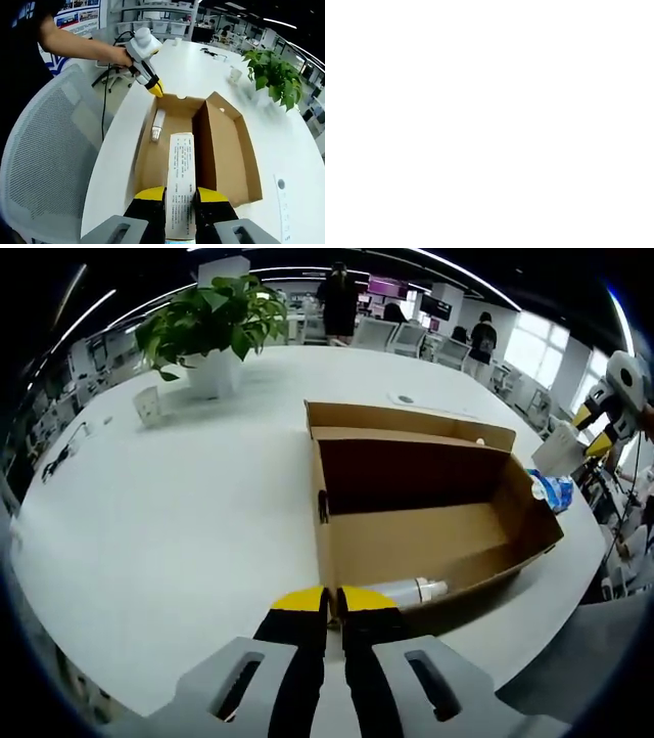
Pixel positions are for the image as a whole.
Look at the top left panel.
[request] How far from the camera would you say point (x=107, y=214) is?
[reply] 8.7 inches
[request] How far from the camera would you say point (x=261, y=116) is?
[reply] 19.0 inches
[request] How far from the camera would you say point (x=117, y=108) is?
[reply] 64.2 inches
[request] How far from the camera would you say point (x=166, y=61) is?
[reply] 30.6 inches
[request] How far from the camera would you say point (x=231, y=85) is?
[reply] 25.3 inches
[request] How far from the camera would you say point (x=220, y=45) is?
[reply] 158.1 inches
